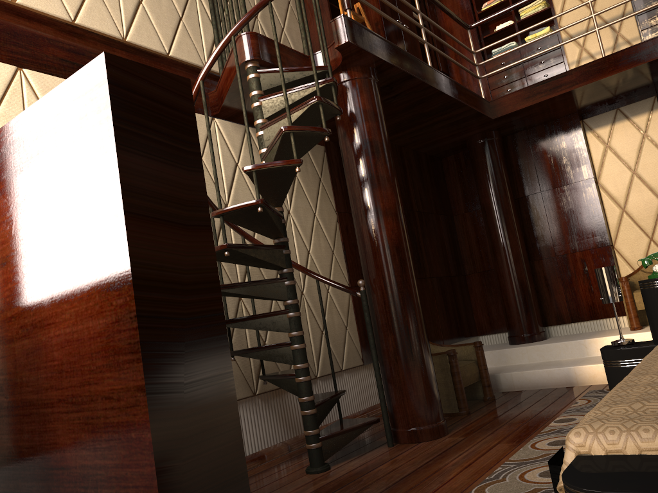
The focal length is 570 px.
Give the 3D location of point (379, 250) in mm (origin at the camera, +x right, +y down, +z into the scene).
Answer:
(290, 20, 3278)

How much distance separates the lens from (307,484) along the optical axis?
8.71ft

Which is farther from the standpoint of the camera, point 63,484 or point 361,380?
point 361,380

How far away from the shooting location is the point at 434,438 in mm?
3122

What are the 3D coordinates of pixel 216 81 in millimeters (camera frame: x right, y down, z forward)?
(-770, -1130, 3892)

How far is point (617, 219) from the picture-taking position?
195 inches

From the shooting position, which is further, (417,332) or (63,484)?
(417,332)

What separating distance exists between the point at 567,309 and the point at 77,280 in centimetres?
451

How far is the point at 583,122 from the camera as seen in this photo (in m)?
5.14

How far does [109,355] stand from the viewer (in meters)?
1.55

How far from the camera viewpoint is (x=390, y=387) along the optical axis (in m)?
3.22

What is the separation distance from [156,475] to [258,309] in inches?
85.5

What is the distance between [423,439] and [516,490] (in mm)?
1081

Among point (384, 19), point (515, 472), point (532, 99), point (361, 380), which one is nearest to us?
point (515, 472)

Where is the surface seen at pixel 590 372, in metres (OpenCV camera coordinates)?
(1.81, 0.88, 3.96)

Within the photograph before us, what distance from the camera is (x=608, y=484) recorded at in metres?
1.04

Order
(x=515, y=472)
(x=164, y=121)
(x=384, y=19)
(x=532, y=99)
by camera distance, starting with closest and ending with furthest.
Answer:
(x=164, y=121)
(x=515, y=472)
(x=532, y=99)
(x=384, y=19)

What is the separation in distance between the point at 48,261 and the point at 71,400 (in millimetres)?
427

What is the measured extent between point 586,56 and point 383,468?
4211 mm

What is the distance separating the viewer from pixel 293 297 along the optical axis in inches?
117

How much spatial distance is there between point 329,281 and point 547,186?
9.28ft

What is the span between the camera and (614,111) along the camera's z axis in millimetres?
4980

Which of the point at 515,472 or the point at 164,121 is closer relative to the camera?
the point at 164,121
